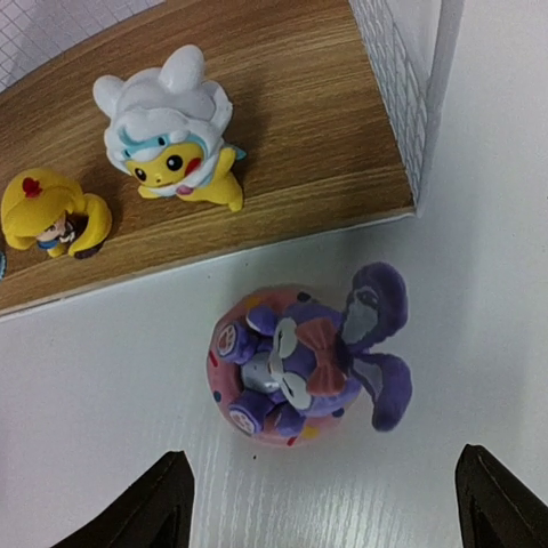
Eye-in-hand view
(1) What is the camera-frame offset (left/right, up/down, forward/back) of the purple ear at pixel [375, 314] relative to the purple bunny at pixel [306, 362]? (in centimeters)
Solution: right: 1.7, then up: 1.6, then back: 2.2
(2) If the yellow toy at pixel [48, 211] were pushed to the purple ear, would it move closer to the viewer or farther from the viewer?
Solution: closer
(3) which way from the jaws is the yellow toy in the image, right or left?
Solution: left
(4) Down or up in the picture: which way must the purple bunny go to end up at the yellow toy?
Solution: up
